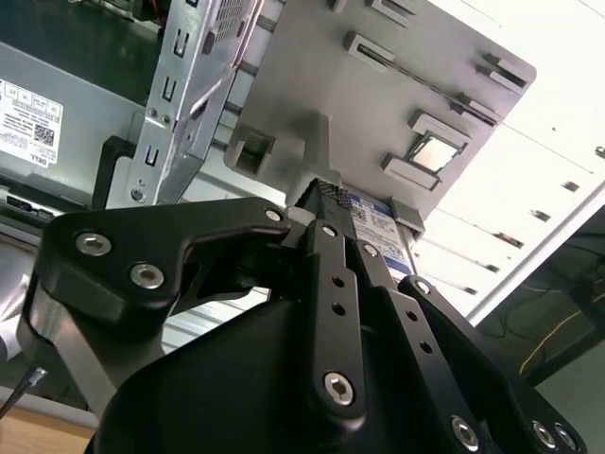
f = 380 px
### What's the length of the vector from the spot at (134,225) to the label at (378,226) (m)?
about 0.273 metres

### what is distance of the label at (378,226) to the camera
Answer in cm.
about 33.4 centimetres

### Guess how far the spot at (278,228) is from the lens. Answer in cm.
about 11.2 centimetres

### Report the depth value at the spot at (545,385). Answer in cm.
about 178.2 centimetres

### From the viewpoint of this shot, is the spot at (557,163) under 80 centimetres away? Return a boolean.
true

